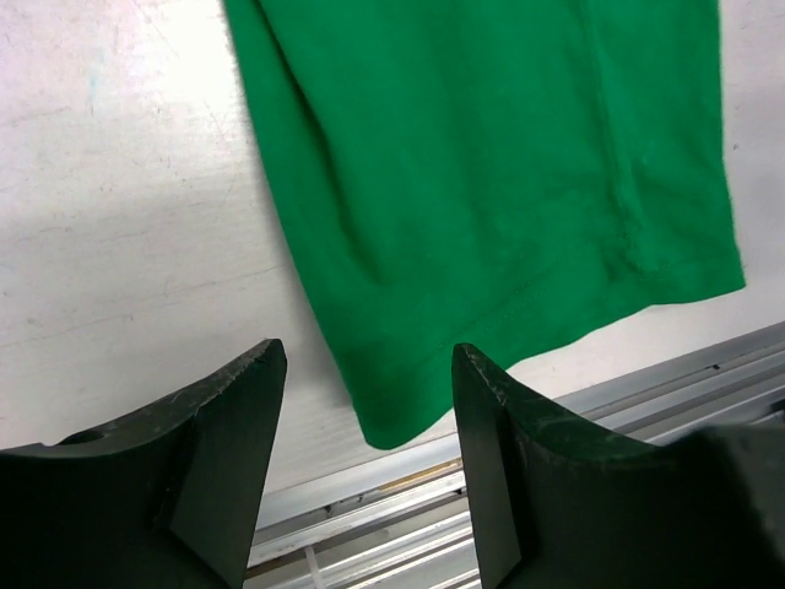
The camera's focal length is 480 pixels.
The side offset from the fingertips to the green cloth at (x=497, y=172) works out to 49 millimeters right.
Ignoring sideways offset, the green cloth is ahead of the fingertips along the tool axis by 74 millimeters.
